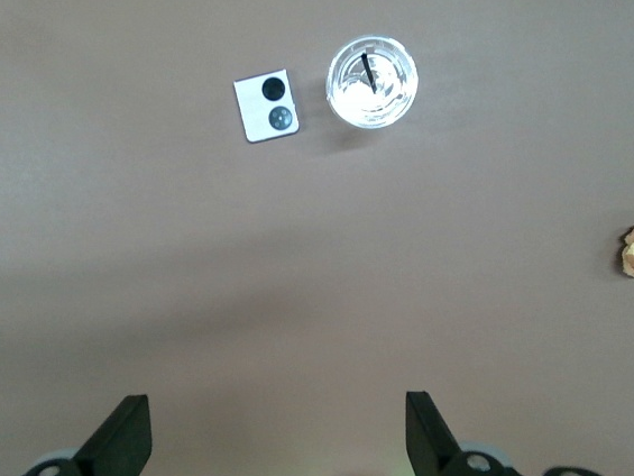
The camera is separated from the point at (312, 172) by 0.624 m.
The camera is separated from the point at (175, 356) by 0.672 m.
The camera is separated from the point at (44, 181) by 0.624 m.
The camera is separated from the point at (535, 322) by 0.663 m.
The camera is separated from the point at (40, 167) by 0.621 m.
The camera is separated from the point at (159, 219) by 0.634 m.
